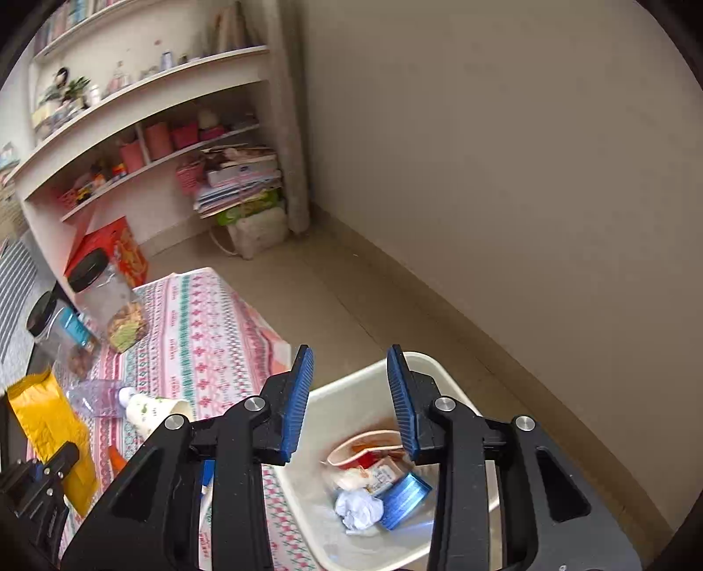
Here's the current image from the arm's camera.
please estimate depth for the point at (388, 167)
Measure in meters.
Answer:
0.614 meters.
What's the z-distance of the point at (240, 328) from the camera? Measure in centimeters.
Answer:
40.1 centimeters.
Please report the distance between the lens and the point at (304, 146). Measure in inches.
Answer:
35.5 inches.
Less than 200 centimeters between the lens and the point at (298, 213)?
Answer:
Yes.
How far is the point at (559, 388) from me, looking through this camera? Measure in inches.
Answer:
15.4 inches.
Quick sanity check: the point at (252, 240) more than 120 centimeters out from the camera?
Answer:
No.
